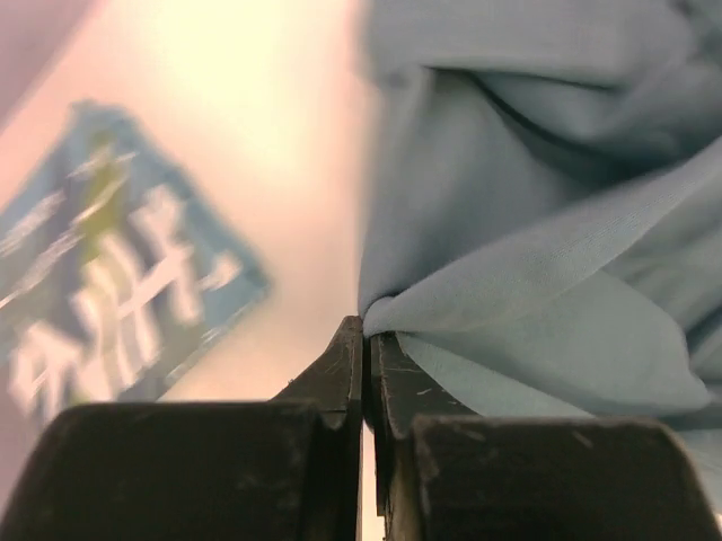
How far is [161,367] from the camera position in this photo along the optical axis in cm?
35.1

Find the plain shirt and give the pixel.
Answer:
(542, 225)

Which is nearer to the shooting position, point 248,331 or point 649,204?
point 649,204

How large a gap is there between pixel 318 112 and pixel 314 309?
153mm

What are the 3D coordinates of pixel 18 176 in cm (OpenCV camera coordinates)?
(-32.0, -8.7, 40.1)

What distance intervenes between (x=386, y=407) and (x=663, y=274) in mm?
257

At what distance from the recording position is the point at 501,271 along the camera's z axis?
182 mm

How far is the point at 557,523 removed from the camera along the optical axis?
0.029m

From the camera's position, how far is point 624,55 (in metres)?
0.247

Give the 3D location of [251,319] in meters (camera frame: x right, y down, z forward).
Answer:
(-0.095, 0.040, 0.360)

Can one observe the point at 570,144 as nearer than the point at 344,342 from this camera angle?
No

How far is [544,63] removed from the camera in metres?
0.253

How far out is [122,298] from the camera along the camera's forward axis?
36.3 cm

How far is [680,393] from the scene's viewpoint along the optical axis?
9.98 inches

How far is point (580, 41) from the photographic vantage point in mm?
252

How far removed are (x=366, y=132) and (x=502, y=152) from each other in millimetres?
106

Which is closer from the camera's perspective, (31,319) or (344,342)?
(344,342)

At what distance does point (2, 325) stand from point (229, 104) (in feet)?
0.902

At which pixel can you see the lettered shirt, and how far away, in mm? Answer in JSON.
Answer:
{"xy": [103, 293], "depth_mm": 367}
